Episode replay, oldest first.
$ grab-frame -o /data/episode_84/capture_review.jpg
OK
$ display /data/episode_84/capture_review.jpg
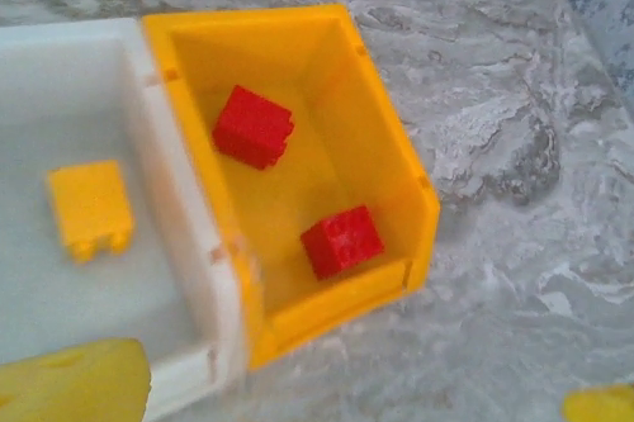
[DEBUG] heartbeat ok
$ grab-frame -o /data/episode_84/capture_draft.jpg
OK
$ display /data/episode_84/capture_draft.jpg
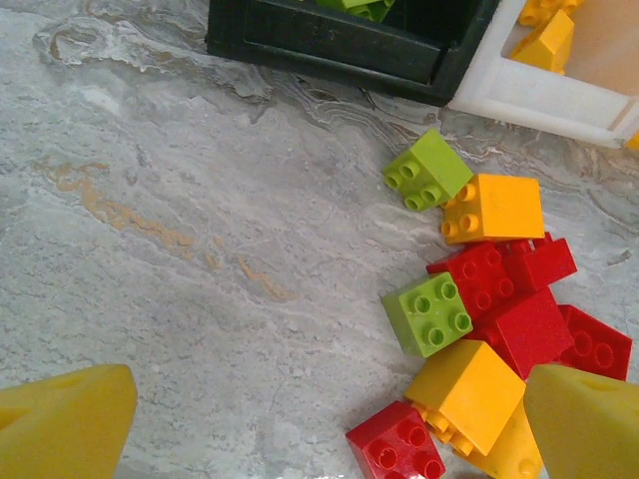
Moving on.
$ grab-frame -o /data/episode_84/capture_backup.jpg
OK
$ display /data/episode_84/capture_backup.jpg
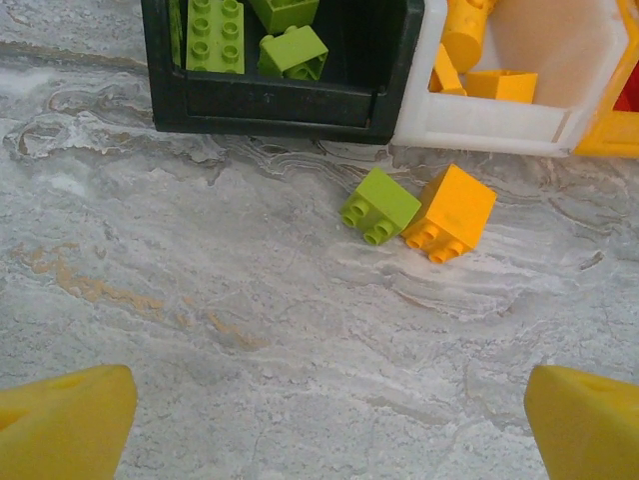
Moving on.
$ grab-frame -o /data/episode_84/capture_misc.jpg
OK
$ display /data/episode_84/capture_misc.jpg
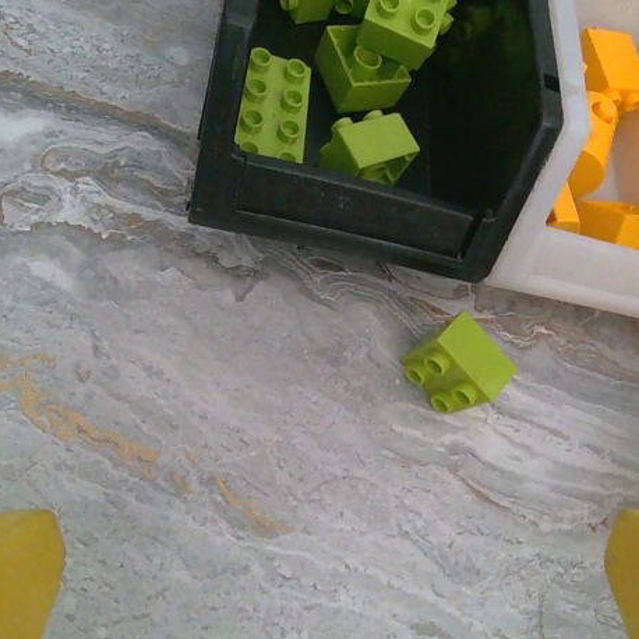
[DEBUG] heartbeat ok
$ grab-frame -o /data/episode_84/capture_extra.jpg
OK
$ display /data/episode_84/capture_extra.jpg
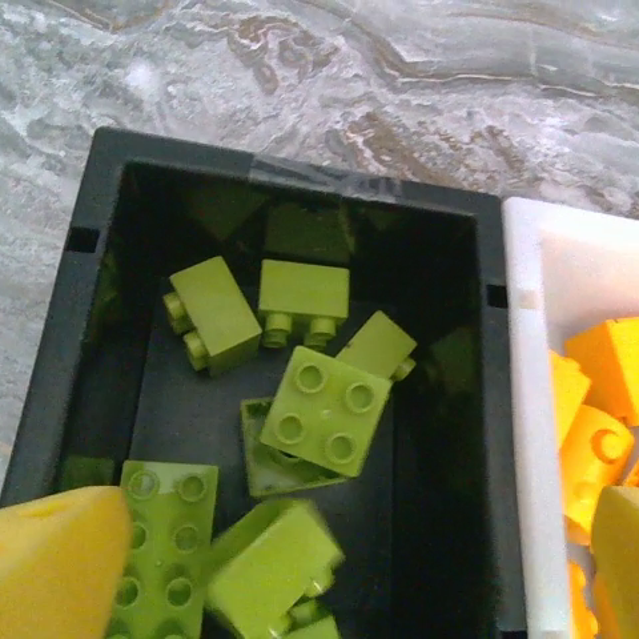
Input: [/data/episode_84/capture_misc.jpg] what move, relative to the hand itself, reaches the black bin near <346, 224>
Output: right 0.5cm, up 2.2cm and forward 13.0cm
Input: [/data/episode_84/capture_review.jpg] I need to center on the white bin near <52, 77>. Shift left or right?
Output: left
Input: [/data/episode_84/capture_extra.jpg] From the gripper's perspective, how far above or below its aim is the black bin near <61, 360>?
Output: up 1.2cm
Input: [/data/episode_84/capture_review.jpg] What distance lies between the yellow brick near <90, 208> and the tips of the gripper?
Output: 21.0cm
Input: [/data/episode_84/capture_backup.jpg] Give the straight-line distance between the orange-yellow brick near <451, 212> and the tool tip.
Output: 13.9cm
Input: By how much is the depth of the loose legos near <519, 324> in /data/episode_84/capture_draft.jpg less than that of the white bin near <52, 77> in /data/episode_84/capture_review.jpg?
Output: 5.3cm
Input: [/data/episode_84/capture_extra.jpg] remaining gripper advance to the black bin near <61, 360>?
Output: 3.4cm
